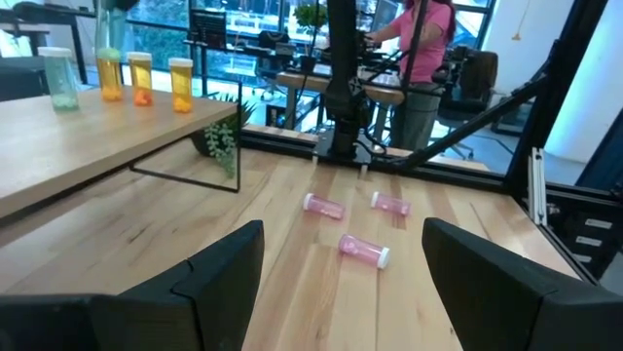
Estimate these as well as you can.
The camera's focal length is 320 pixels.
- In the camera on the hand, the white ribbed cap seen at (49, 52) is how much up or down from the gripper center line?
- up 2.7in
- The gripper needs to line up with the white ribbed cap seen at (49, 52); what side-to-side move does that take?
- left 10.9in
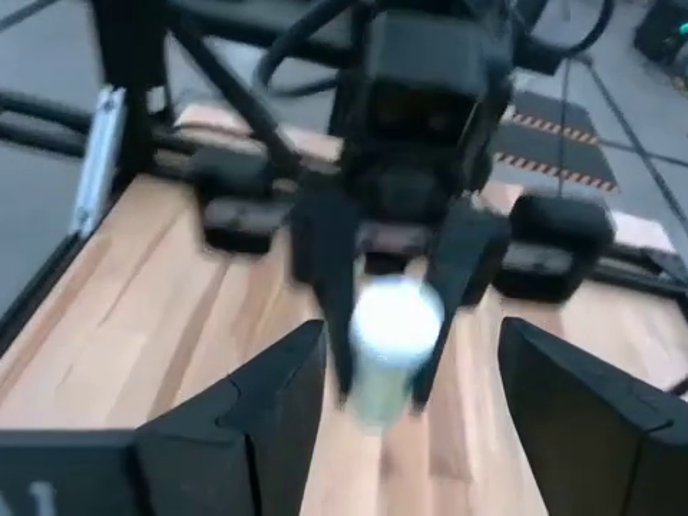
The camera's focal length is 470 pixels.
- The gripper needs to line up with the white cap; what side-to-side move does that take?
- left 0.1in
